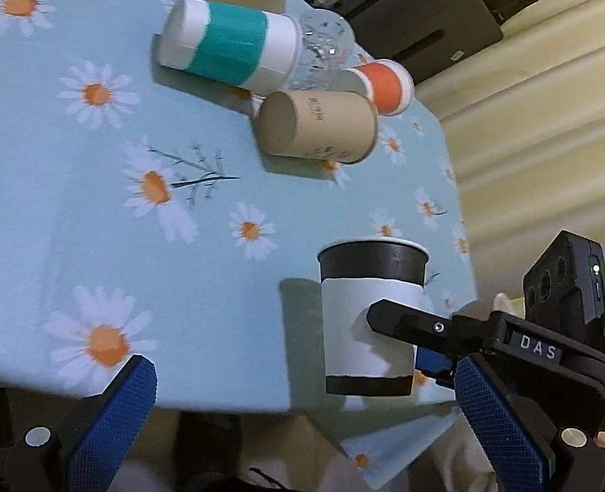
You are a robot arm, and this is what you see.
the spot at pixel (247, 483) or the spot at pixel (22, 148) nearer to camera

The spot at pixel (22, 148)

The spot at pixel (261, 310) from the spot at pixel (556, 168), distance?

~100.7 cm

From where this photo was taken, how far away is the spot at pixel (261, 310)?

~24.6 cm

